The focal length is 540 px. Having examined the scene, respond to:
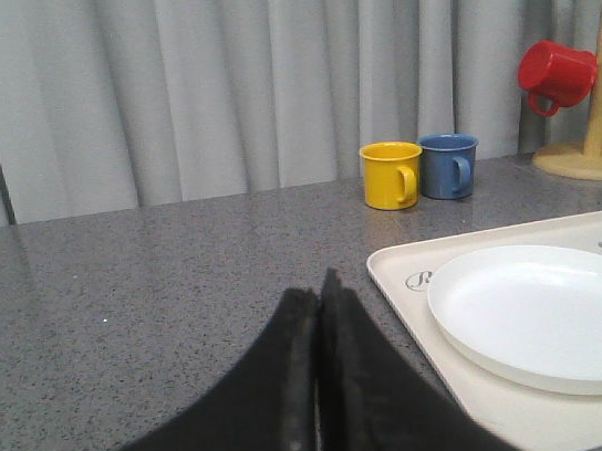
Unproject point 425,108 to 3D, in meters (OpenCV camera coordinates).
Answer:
(0.178, -0.167, 0.764)

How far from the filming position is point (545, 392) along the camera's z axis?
35.0 centimetres

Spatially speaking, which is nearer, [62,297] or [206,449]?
[206,449]

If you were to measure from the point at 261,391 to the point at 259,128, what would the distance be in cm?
68.9

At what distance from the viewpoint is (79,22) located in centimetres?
64.3

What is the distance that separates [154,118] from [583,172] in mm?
567

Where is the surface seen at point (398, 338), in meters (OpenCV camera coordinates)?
(0.076, 0.087, 0.421)

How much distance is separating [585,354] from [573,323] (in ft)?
0.124

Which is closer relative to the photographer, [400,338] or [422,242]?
[400,338]

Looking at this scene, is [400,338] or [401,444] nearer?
[401,444]

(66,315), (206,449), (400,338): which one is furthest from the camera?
(66,315)

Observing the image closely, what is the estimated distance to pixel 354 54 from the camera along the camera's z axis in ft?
2.394

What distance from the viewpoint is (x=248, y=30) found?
0.693 metres

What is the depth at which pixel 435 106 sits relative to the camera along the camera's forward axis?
0.764 meters

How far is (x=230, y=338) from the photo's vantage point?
44.2 cm

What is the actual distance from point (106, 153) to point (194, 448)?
69.4 cm

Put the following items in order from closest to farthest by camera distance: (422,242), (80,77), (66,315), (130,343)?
(130,343) → (66,315) → (422,242) → (80,77)

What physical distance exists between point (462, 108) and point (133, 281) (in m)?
0.522

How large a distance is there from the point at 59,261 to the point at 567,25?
0.739 m

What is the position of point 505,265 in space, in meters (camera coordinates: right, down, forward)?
(0.185, 0.037, 0.489)

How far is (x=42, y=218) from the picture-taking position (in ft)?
2.377

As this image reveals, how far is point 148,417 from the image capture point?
370 mm

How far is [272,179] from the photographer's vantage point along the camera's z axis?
2.543 ft
